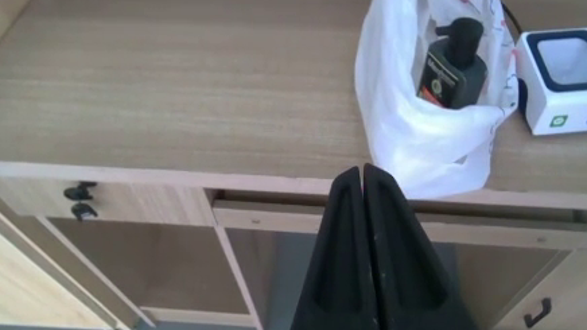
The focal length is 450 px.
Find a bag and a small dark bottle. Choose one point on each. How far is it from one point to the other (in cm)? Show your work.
Bag: pixel (430, 140), depth ≈ 40.5 cm
Small dark bottle: pixel (454, 73), depth ≈ 46.2 cm
Offset across the image ≈ 8.7 cm
Depth offset = 46.2 - 40.5 = 5.7 cm
Straight-line distance = sqrt(offset across the image^2 + depth offset^2) = sqrt(8.7^2 + 5.7^2) = 10.4 cm
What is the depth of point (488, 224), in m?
0.584
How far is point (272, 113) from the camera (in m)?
0.554
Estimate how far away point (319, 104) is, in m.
0.564
